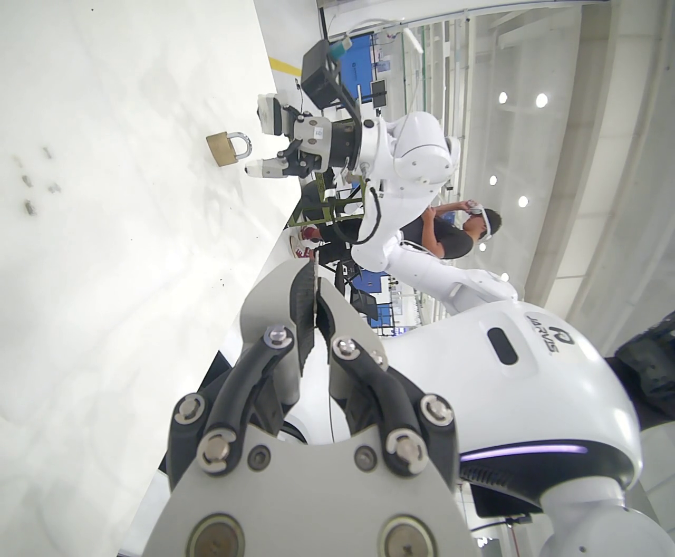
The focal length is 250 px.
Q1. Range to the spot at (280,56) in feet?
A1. 8.4

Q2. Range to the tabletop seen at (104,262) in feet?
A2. 0.7

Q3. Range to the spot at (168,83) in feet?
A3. 1.0

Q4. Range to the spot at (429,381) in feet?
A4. 1.2

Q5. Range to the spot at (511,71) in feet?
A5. 11.7

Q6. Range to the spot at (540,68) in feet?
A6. 10.3

